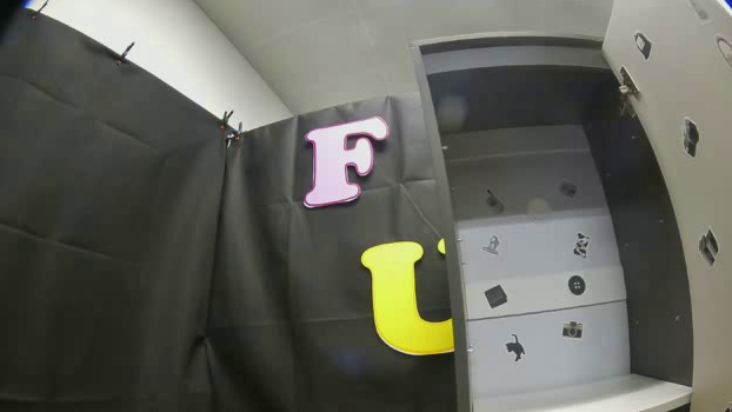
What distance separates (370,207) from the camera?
1.027m

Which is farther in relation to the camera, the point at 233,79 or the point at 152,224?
the point at 233,79

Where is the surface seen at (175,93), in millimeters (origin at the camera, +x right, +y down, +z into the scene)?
(-701, -521, 1231)

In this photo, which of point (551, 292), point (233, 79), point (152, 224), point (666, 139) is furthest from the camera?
point (233, 79)

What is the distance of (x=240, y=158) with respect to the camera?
4.341 feet

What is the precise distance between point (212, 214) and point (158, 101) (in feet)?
1.688

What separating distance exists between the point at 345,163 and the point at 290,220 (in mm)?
257

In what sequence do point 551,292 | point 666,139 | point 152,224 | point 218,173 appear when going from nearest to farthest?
point 666,139, point 551,292, point 152,224, point 218,173

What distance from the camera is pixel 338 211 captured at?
1.051 meters

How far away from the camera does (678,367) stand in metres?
0.382

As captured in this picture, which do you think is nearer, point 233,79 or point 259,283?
point 259,283

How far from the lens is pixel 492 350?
2.141 ft

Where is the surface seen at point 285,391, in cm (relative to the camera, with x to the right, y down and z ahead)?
(-21.1, 52.5, 82.2)

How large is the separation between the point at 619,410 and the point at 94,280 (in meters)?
1.064

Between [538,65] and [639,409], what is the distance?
24.54 inches

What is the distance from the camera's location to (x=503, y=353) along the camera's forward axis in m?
0.645

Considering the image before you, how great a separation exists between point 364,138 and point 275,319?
665 mm

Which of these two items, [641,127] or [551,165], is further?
[551,165]

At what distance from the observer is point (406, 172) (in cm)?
105.9

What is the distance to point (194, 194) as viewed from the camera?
116.9 centimetres

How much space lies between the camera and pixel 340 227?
1.018m

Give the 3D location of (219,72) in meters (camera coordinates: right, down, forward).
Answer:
(-0.949, -1.060, 2.222)

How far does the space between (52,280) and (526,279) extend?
102.7 centimetres
